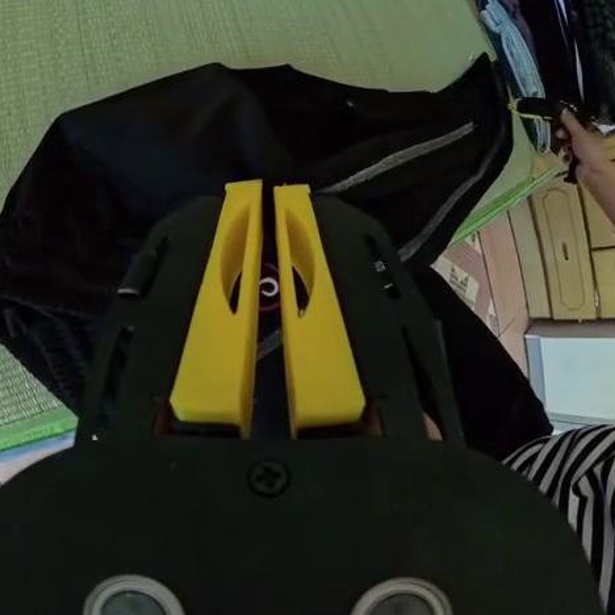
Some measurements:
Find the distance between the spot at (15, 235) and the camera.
26.1 cm
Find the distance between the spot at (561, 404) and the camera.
240.3 cm
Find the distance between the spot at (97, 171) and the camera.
30.2 cm
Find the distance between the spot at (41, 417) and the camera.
31.1 cm
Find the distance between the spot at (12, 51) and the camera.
25.1 cm
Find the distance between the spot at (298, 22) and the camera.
45.5 cm
